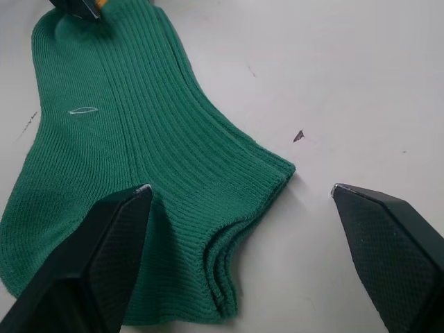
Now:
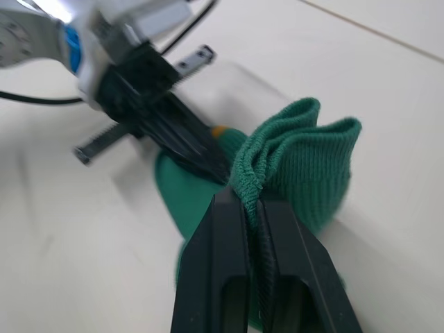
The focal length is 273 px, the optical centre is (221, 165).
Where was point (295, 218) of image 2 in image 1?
on the gripper
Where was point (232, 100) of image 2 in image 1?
out of view
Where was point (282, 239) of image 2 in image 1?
on the gripper
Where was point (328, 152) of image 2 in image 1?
moved
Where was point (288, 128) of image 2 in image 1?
on the gripper
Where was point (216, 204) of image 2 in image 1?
on the gripper
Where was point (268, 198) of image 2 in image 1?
on the gripper
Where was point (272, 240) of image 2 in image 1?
on the gripper
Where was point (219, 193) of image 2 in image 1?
on the gripper
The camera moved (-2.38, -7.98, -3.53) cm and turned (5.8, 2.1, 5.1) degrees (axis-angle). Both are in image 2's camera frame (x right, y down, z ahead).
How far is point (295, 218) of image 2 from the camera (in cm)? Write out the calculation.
In image 1: it moves with the camera, so can't triangulate
Depth ≈ 7.0 cm
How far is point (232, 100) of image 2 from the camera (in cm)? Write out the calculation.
In image 1: out of view, so can't triangulate
Depth ≈ 26.3 cm
